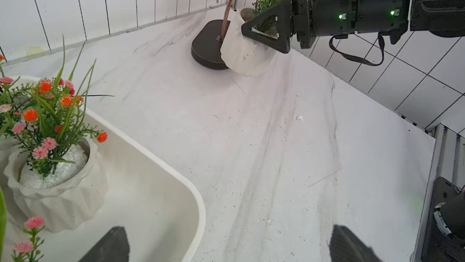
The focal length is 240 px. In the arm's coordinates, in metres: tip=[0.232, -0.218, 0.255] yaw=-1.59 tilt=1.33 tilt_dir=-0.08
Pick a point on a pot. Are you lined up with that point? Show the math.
Pot: pixel (67, 203)
Spot straight below the gripper: below the picture
Offset right in the picture ≈ -0.135 m
Offset up in the picture ≈ 0.089 m
Picture right, in the arm's axes = (cos(yaw), sin(yaw)) = (cos(-1.59), sin(-1.59)) = (-0.019, -1.000)
Picture up, in the arm's axes = (-sin(yaw), cos(yaw)) = (1.000, -0.019)
Move = offset right × picture right + offset up × picture up = -0.135 × (-0.019, -1.000) + 0.089 × (1.000, -0.019) = (0.092, 0.133) m
Target = tip + move = (0.232, -0.218) + (0.092, 0.133) = (0.324, -0.085) m
Length of the move = √(0.092² + 0.133²) = 0.162 m
Lined up (within 0.02 m)? 0.162 ≥ 0.02, so no
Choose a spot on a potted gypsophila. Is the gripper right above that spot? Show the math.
Potted gypsophila: pixel (55, 173)
Spot straight below the gripper: below the picture
Offset right in the picture ≈ -0.151 m
Offset up in the picture ≈ 0.108 m
Picture right, in the arm's axes = (cos(yaw), sin(yaw)) = (cos(-1.59), sin(-1.59)) = (-0.019, -1.000)
Picture up, in the arm's axes = (-sin(yaw), cos(yaw)) = (1.000, -0.019)
Move = offset right × picture right + offset up × picture up = -0.151 × (-0.019, -1.000) + 0.108 × (1.000, -0.019) = (0.111, 0.149) m
Target = tip + move = (0.232, -0.218) + (0.111, 0.149) = (0.343, -0.069) m
Length of the move = √(0.111² + 0.149²) = 0.186 m
Lined up (within 0.02 m)? 0.186 ≥ 0.02, so no
